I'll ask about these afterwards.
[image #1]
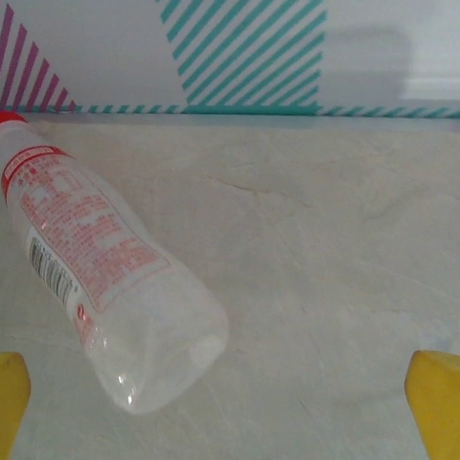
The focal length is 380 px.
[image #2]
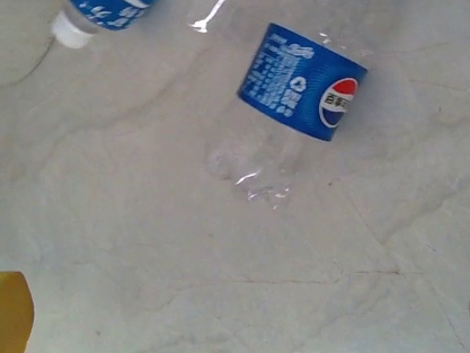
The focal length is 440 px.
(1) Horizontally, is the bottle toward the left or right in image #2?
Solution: Right
